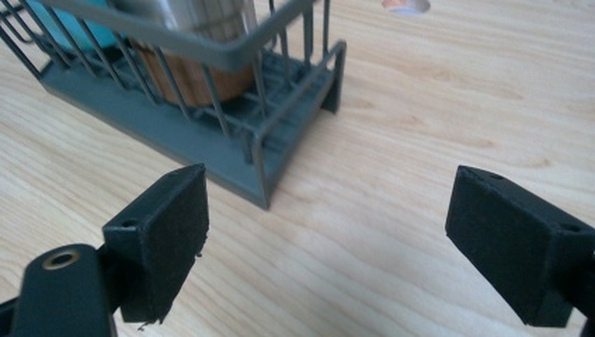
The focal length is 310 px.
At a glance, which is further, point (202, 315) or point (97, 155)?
point (97, 155)

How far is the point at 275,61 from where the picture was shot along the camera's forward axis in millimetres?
202

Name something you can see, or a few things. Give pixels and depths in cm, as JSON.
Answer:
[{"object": "brown cup", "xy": [190, 69], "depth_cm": 14.8}]

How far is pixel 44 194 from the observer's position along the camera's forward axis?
0.640 ft

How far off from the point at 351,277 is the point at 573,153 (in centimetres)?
16.6

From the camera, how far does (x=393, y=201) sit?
179mm

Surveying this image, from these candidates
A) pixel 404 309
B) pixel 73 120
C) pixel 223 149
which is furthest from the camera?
pixel 73 120

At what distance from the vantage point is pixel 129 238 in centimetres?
6.1

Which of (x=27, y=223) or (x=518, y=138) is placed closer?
(x=27, y=223)

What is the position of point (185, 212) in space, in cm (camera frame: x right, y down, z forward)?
(-2.8, 1.1, 7.8)

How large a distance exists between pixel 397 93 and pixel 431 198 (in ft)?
0.31

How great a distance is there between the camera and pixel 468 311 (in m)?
0.14

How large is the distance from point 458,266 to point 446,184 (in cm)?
5.0

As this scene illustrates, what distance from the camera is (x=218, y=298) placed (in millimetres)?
153

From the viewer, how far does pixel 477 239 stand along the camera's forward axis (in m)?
0.08

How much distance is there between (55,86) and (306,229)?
0.23 meters

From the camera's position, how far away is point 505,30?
28.1 centimetres

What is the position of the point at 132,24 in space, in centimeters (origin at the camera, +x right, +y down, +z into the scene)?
(-6.4, -5.6, 11.7)
